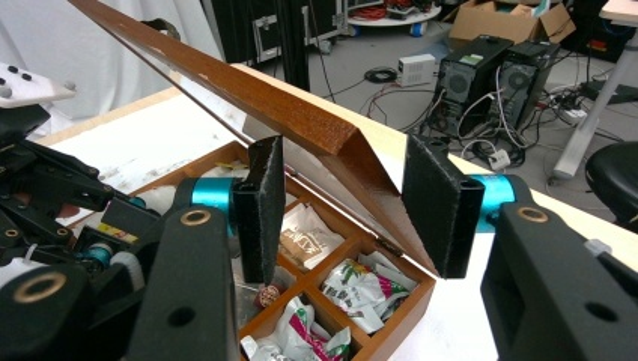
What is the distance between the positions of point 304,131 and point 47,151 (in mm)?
233

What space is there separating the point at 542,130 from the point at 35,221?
1.859 metres

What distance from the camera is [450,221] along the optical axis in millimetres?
84

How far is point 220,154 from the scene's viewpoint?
35.7 cm

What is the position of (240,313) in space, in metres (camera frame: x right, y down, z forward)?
(-0.052, 0.088, 0.216)

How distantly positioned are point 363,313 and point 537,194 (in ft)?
0.933

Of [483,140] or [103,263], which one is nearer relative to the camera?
[103,263]

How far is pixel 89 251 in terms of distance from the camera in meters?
0.197

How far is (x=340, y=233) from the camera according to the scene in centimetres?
27.2

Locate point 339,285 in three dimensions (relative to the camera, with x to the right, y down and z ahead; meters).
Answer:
(0.015, 0.073, 0.231)

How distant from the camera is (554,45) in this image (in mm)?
1429

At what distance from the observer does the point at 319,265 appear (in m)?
0.240

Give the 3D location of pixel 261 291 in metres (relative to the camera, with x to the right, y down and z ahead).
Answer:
(-0.039, 0.076, 0.226)

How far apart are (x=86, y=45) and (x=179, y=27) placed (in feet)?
1.513

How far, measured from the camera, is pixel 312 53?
97.63 inches

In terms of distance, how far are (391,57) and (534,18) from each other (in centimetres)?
86.3

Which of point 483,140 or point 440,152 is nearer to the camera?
point 440,152

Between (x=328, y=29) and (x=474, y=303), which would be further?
(x=328, y=29)

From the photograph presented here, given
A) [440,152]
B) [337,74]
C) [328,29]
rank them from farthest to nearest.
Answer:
1. [328,29]
2. [337,74]
3. [440,152]

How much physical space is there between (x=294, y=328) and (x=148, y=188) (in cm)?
20.6

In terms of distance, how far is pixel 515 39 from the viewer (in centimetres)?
196.2

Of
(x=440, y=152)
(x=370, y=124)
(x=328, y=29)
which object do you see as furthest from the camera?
(x=328, y=29)

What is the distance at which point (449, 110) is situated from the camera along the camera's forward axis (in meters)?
1.508
